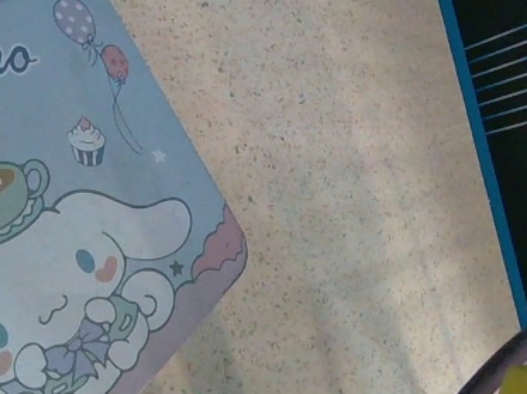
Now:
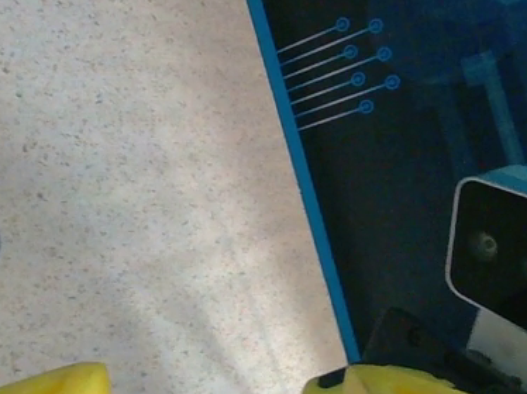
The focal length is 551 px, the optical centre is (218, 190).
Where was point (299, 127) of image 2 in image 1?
[487, 131]
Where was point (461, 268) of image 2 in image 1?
moved
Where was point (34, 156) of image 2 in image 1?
[245, 158]
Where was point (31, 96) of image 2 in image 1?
[242, 96]
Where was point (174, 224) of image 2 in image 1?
[369, 233]
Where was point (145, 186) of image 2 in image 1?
[343, 191]
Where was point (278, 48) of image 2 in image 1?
[467, 43]
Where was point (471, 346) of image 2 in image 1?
moved
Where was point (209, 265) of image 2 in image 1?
[402, 278]
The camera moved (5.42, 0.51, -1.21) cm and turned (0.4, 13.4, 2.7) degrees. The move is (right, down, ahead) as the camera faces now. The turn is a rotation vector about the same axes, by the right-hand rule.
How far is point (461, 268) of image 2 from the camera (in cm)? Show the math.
Match in image 1: it moved, so can't triangulate
Depth by eye ≈ 16.9 cm
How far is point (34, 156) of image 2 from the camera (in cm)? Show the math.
Match in image 1: (245, 158)
Lens distortion: small
With the camera's turn undone = (245, 158) rotated by (-0.4, -13.4, -2.7) degrees = (114, 163)
Parallax in x = 114 − 34 = 80 px
Pixels from centre = 114 − 218 = -104 px
Depth = (focal length × move right − pixels from centre × move ahead) ÷ parallax = (551 × 5.42 − (-104) × (-1.21)) ÷ 80 = (2986.42 − 125.84) ÷ 80 = 2860.58 ÷ 80 = 35.8 cm
